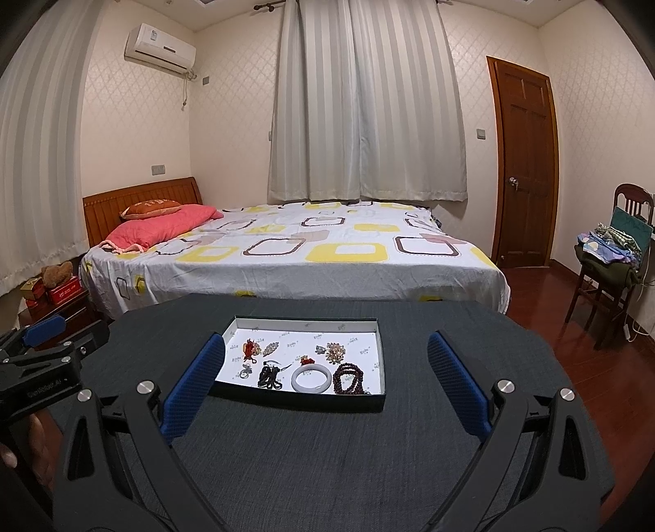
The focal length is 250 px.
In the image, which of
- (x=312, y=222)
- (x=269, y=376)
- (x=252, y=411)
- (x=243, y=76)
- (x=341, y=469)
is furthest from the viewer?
(x=243, y=76)

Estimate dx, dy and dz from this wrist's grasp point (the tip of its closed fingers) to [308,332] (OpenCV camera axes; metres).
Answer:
(-0.041, 0.113, 0.404)

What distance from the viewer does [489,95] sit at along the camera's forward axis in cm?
147.8

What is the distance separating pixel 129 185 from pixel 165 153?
0.515m

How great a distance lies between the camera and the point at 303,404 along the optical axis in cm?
34.3

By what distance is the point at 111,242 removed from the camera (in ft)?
3.491

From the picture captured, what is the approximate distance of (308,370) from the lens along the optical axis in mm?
425

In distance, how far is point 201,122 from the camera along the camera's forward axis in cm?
196.9

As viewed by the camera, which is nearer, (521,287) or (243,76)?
(521,287)

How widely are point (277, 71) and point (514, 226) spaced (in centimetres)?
255.1

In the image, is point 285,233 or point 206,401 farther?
point 285,233

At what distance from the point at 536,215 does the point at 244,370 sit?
259.5cm

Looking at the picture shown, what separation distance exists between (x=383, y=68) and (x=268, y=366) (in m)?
2.148

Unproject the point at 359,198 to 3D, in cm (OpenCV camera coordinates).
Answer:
(26.3, -53.0, 198.2)

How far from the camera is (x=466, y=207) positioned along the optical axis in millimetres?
1881

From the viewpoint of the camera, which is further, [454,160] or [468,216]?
[468,216]

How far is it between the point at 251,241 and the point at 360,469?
97.5 cm

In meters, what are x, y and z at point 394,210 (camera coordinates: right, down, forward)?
(0.458, -0.356, 1.628)

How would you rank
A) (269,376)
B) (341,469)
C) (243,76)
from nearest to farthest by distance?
1. (341,469)
2. (269,376)
3. (243,76)

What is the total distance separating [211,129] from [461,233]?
2.504 m

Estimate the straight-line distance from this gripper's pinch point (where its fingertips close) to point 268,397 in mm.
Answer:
293

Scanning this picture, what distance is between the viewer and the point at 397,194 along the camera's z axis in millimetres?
1881

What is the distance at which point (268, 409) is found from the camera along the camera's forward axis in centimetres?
34.1

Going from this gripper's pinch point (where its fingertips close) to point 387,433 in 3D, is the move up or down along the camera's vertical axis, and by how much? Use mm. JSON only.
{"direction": "down", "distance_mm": 201}

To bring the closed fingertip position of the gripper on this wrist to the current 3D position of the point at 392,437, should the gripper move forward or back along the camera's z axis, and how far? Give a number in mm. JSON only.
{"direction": "forward", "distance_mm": 151}

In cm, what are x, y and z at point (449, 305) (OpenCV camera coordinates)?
(33.3, 11.3, 62.1)

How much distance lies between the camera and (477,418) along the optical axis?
0.056 metres
